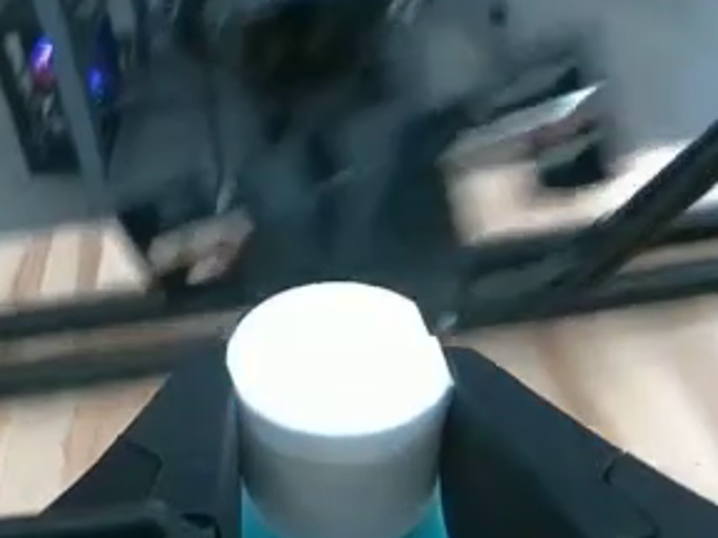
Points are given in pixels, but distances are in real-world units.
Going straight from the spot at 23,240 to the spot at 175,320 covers 0.20m.
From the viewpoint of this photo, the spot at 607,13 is 2.97m away.
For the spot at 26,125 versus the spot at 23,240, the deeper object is the spot at 26,125.
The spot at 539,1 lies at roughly 3.12m from the camera.
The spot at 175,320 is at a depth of 0.53m.
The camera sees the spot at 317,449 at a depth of 0.09m.
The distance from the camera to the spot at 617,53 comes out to 2.70m.
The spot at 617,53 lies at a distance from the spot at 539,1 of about 0.55m.
